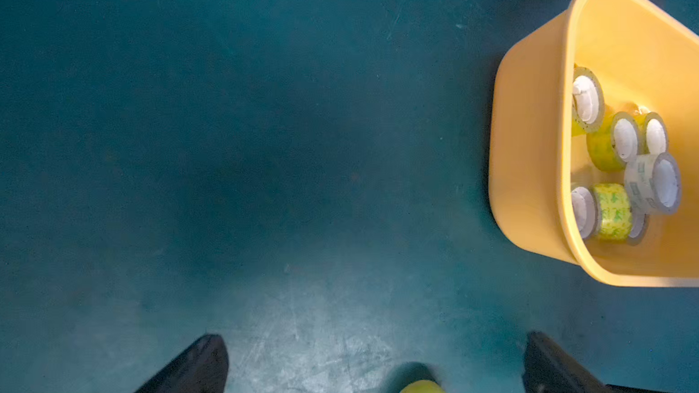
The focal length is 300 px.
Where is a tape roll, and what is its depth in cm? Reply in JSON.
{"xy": [653, 179], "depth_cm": 22.3}
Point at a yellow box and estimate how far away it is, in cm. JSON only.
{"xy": [656, 66], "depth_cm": 24.0}
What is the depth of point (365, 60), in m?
0.174
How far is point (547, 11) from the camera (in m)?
0.242
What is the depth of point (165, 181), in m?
0.131
